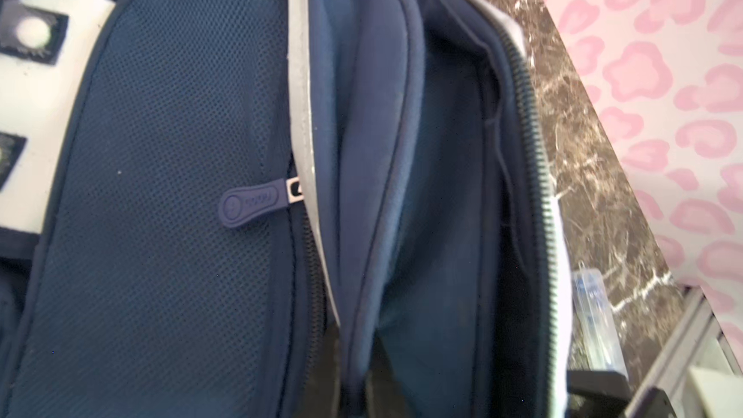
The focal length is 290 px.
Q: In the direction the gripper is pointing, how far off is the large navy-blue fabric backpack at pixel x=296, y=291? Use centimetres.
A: Roughly 2.0 cm.
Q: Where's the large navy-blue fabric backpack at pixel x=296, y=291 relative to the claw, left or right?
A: Left.
